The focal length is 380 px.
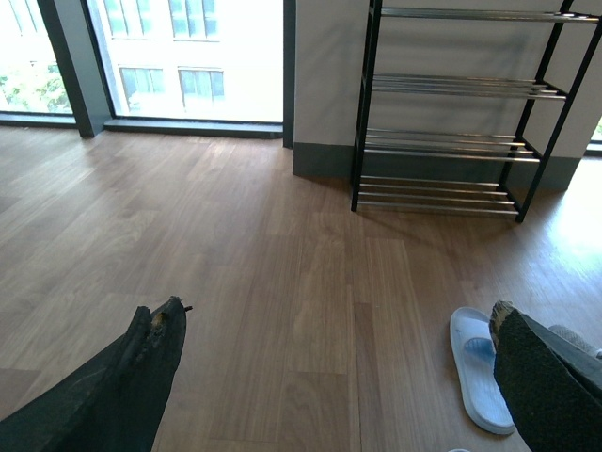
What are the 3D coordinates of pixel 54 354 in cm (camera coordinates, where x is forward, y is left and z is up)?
(66.2, 43.8, -21.9)

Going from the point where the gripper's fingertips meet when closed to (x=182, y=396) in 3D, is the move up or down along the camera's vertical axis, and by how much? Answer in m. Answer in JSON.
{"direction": "down", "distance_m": 0.248}

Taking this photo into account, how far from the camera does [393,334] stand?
70.9 centimetres

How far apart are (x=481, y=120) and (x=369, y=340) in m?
0.86

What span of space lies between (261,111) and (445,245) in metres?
1.19

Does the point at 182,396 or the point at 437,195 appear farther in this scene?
the point at 437,195

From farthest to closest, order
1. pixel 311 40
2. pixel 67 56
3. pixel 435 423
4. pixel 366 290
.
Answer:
1. pixel 67 56
2. pixel 311 40
3. pixel 366 290
4. pixel 435 423

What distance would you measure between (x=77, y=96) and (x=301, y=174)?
1072 millimetres

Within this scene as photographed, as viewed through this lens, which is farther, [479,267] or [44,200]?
[44,200]

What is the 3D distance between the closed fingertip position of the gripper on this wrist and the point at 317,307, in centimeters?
67.6

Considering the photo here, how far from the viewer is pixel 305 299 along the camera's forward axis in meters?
0.78

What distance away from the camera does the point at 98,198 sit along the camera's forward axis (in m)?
1.16

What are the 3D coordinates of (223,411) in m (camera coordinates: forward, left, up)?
(0.587, 0.121, -0.282)

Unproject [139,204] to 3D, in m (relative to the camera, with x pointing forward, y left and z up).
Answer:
(1.123, 0.482, 0.080)

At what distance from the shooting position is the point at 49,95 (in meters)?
1.89

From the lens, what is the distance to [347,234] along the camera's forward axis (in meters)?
0.98

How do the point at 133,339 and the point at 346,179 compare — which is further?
the point at 346,179

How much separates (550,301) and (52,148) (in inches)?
71.62

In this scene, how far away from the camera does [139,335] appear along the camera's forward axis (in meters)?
0.08

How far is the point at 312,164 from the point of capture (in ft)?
4.28

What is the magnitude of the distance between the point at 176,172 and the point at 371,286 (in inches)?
33.63

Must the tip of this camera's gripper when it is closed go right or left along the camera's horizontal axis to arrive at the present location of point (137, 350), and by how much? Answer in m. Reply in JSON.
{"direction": "left", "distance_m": 0.042}

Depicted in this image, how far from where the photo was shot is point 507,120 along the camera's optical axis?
1.17 metres

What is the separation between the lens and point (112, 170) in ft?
4.43

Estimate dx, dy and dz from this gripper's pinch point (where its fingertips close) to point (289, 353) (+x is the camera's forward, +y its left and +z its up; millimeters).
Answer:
(573, 28, -198)

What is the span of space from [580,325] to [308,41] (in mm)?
968

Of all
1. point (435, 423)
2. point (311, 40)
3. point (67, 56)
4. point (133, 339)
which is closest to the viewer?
point (133, 339)
